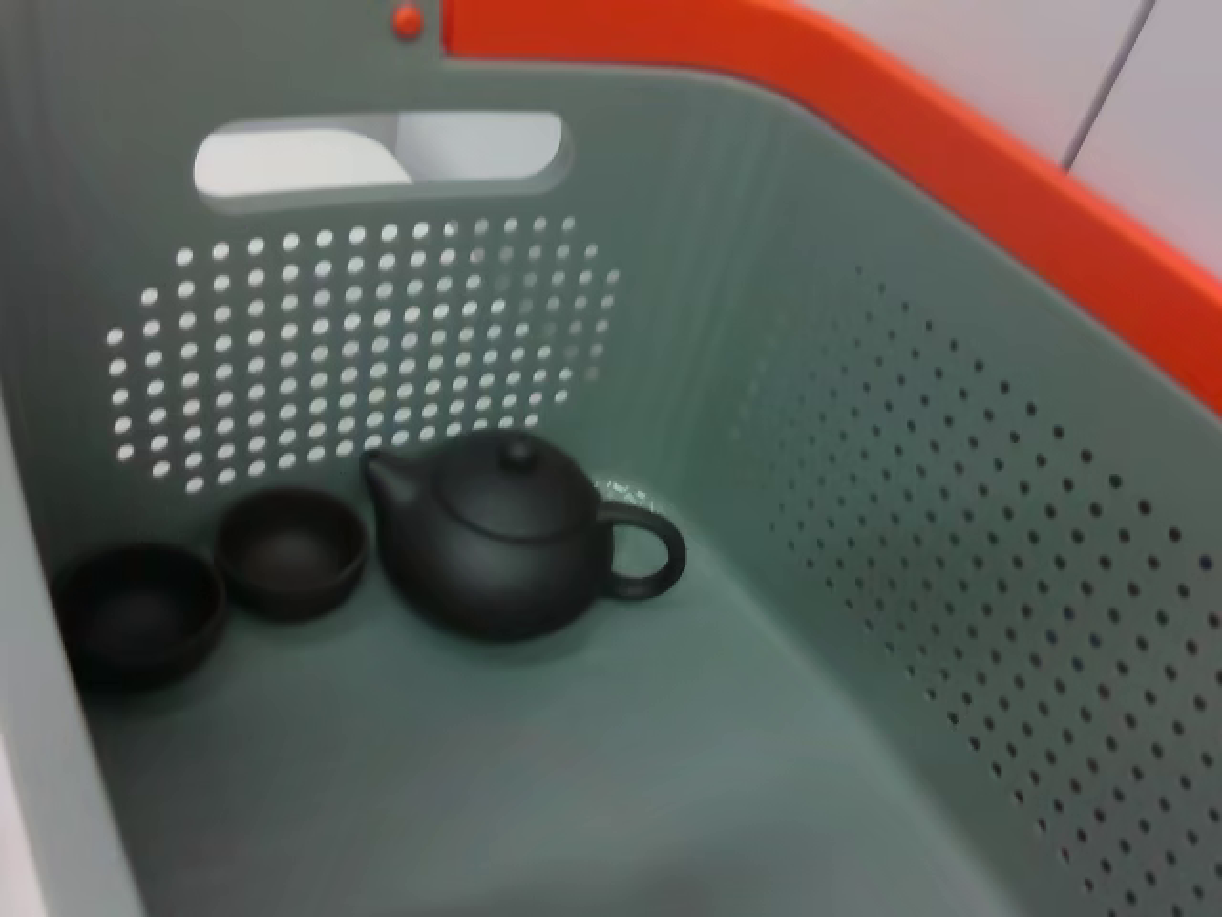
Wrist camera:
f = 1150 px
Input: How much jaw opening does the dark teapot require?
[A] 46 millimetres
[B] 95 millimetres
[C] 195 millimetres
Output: B
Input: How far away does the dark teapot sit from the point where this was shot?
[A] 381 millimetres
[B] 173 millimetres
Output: A
